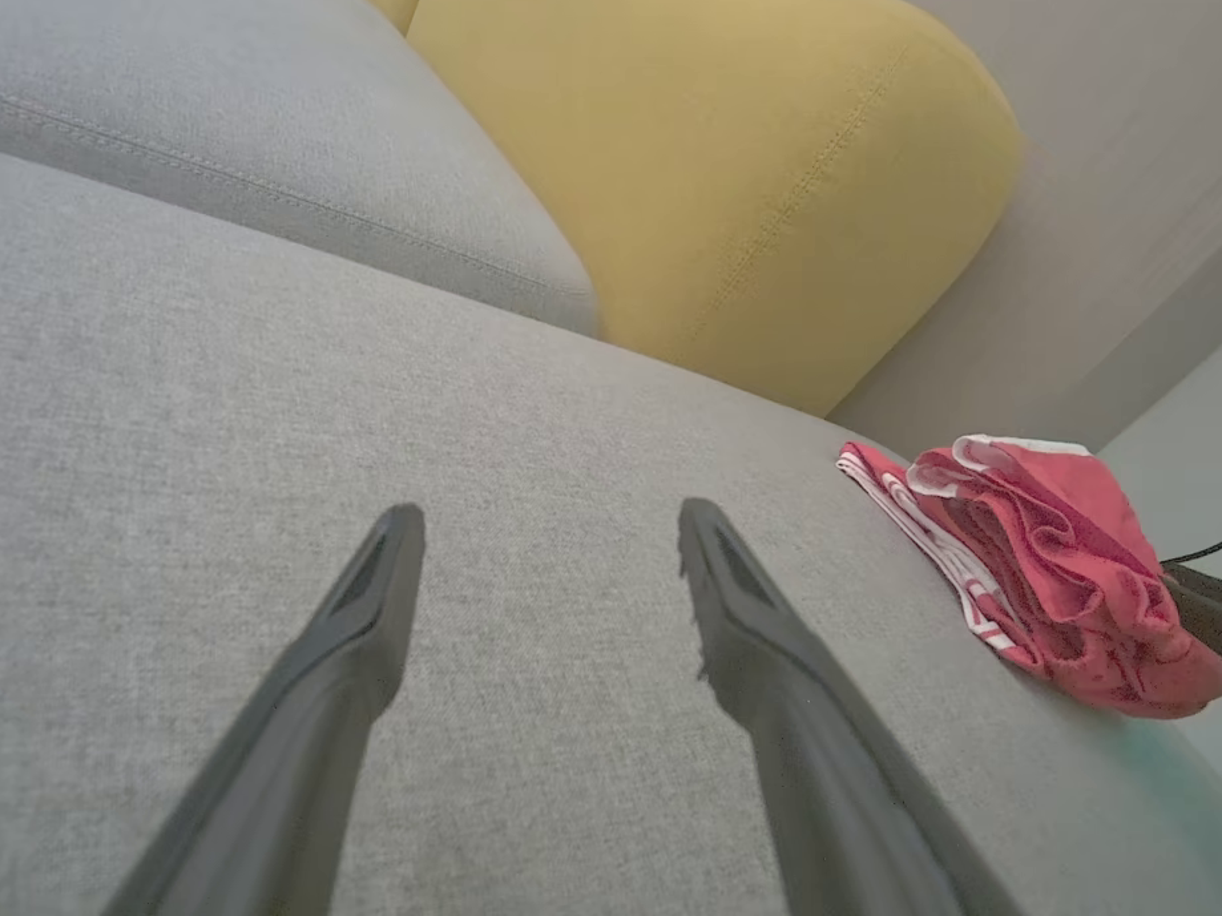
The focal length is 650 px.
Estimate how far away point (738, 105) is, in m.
0.589
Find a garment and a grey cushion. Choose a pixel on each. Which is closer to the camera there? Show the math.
Garment: pixel (1009, 508), depth ≈ 34.1 cm
Grey cushion: pixel (206, 80), depth ≈ 44.0 cm
Compare the depths: 34.1 < 44.0
Closer to the camera: garment
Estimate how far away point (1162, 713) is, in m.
0.331
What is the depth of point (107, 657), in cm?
11.8
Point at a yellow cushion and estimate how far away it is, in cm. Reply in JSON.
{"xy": [750, 122], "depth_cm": 57.8}
